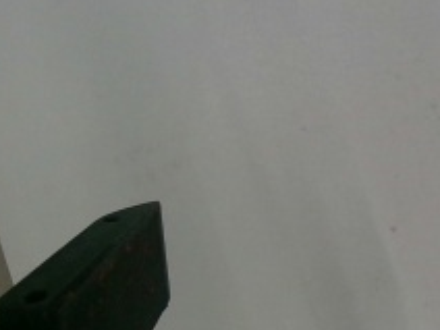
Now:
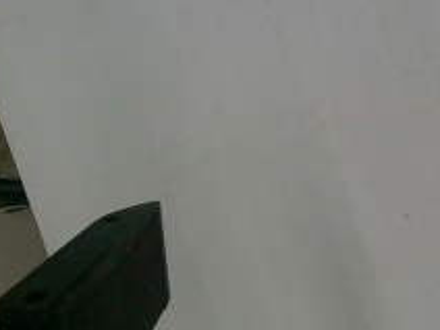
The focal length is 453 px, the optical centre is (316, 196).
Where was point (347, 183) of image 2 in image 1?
[328, 193]
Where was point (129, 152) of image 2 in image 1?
[96, 156]
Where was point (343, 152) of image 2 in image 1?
[324, 159]
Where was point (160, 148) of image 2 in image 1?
[129, 152]
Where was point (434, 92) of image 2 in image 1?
[424, 96]
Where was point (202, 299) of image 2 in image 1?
[169, 315]
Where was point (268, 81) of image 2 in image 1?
[246, 83]
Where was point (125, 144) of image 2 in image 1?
[92, 147]
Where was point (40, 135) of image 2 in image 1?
[3, 137]
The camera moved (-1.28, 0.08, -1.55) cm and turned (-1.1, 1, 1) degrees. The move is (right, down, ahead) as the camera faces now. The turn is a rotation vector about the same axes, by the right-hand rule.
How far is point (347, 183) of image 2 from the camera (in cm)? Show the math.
Match in image 1: (328, 193)
Lens distortion: small
With the camera's turn undone = (328, 193) rotated by (1.1, -1, -1) degrees = (320, 184)
Disparity in x = 320 - 347 = -27 px
Pixels from centre = 320 - 316 = 4 px
Depth = (focal length · move right - pixels from centre · move ahead) / disparity = (453 · (-1.28) - 4 · (-1.55)) / (-27) = (-579.84 - (-6.2)) / (-27) = -573.64 / (-27) = 21.2 cm
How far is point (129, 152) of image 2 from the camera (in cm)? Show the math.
Match in image 1: (96, 156)
Lens distortion: small
With the camera's turn undone = (96, 156) rotated by (1.1, -1, -1) degrees = (85, 151)
Disparity in x = 85 - 129 = -44 px
Pixels from centre = 85 - 316 = -231 px
Depth = (focal length · move right - pixels from centre · move ahead) / disparity = (453 · (-1.28) - (-231) · (-1.55)) / (-44) = (-579.84 - 358.05) / (-44) = -937.89 / (-44) = 21.3 cm
